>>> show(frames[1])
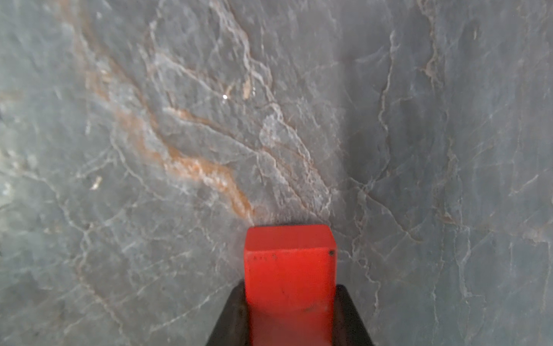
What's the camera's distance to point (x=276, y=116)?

9.0 centimeters.

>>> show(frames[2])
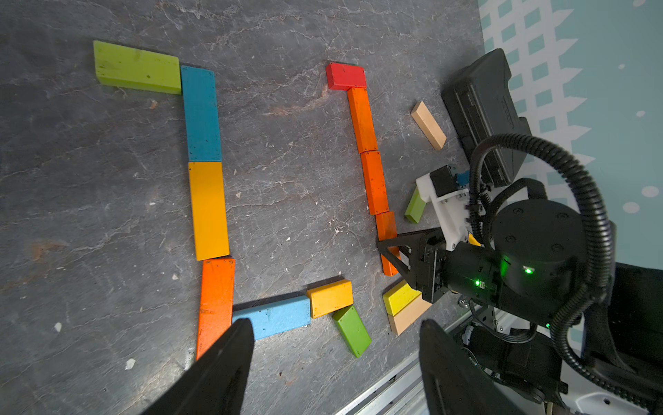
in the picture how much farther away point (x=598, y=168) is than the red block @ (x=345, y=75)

16.1 centimeters.

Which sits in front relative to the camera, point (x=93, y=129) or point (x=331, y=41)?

Point (x=93, y=129).

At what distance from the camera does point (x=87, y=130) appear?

19.8 centimeters.

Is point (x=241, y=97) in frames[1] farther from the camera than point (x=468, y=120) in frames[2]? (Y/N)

N.

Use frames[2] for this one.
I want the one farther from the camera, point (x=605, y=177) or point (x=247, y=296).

Point (x=605, y=177).

